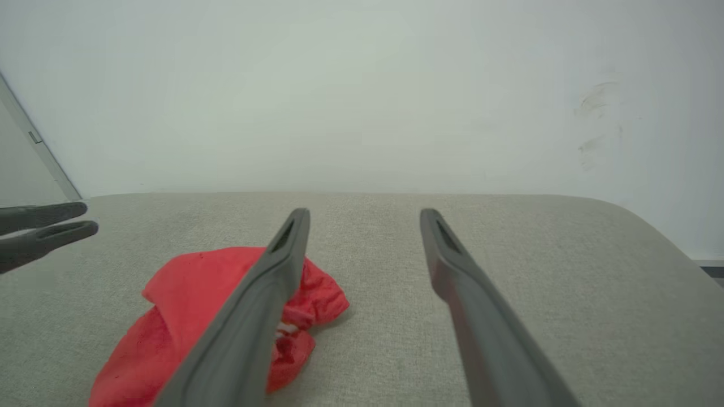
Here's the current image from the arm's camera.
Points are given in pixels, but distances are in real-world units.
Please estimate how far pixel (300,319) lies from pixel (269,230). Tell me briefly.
Looks like 18.9cm.

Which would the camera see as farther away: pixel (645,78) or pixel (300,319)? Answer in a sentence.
Pixel (645,78) is deeper.

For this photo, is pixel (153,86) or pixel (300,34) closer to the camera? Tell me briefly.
Pixel (300,34), by the look of it.

